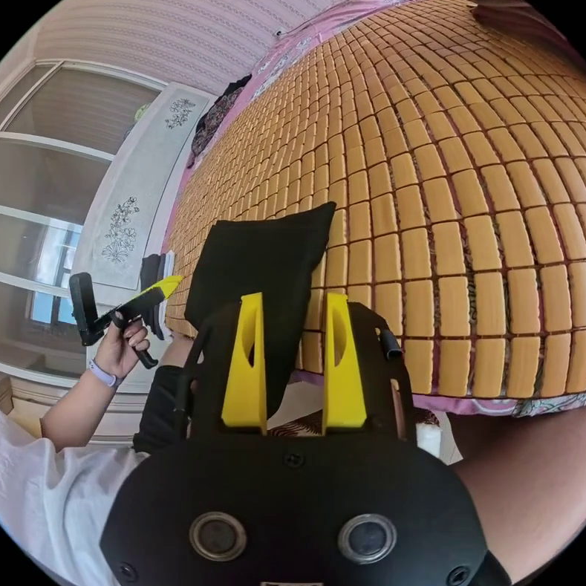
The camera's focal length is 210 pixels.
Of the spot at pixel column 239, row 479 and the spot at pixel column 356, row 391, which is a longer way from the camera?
the spot at pixel column 356, row 391
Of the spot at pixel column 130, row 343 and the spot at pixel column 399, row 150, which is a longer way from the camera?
the spot at pixel column 130, row 343
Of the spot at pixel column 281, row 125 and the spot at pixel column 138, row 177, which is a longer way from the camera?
the spot at pixel column 138, row 177
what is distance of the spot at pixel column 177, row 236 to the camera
0.986 meters
